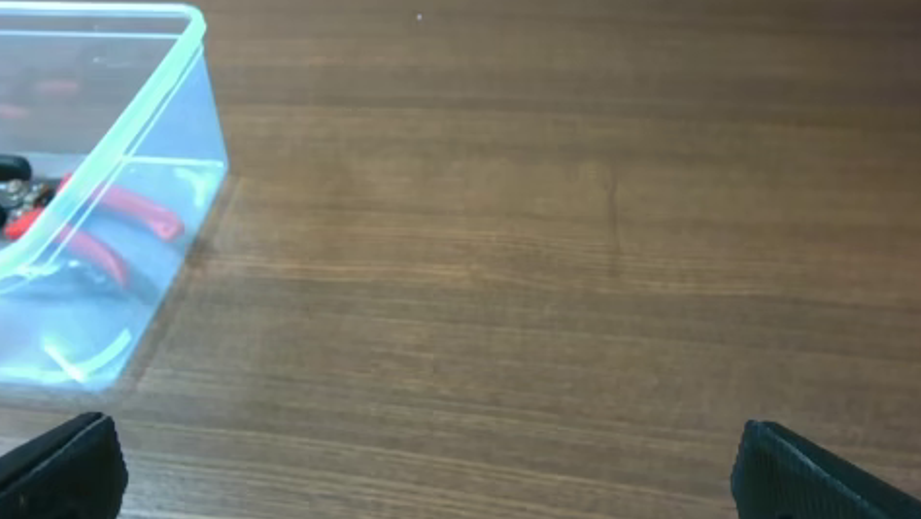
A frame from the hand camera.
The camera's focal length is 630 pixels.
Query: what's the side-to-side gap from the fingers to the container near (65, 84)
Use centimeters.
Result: left 21.7
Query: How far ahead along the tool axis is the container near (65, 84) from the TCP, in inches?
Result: 11.7
